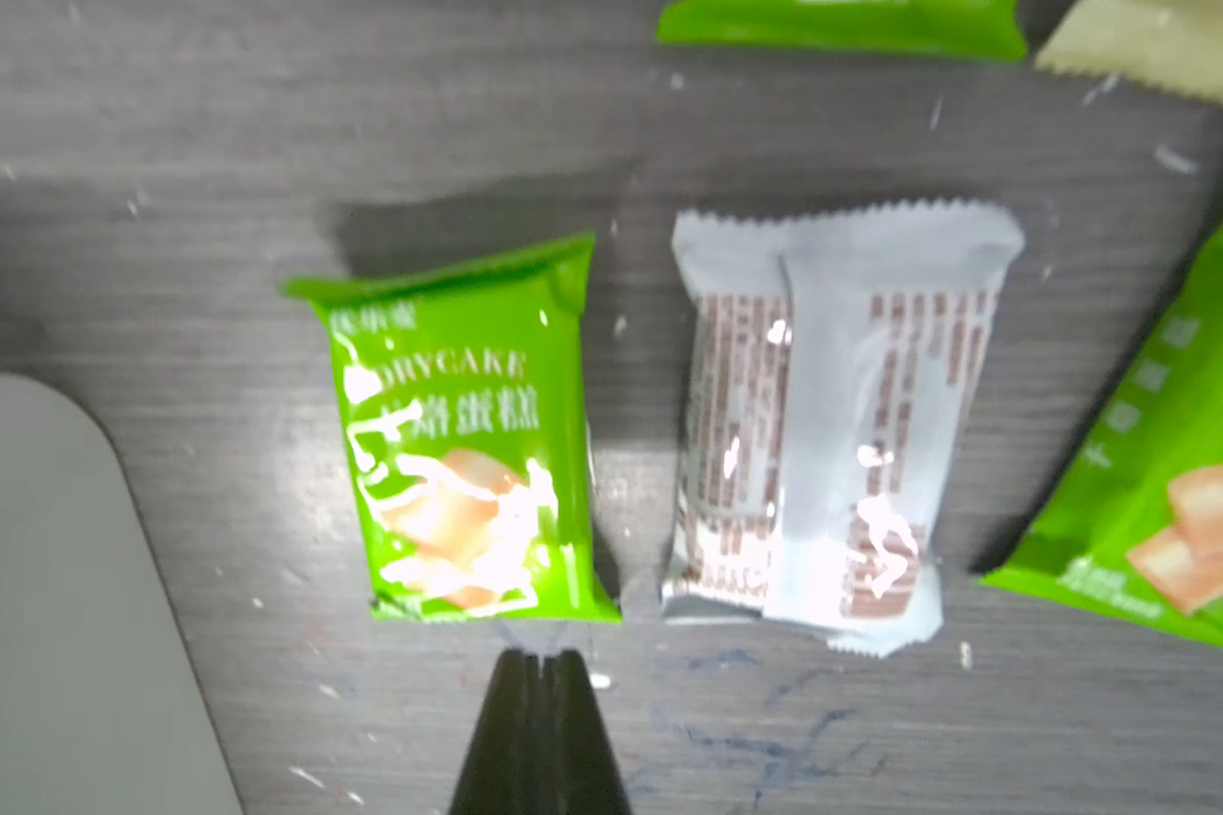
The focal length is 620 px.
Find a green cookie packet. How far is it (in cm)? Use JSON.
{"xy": [466, 430], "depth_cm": 10.9}
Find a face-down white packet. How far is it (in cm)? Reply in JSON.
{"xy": [811, 430], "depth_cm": 10.5}
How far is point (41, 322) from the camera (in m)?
0.126
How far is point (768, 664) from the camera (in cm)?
13.8
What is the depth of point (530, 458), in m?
0.110
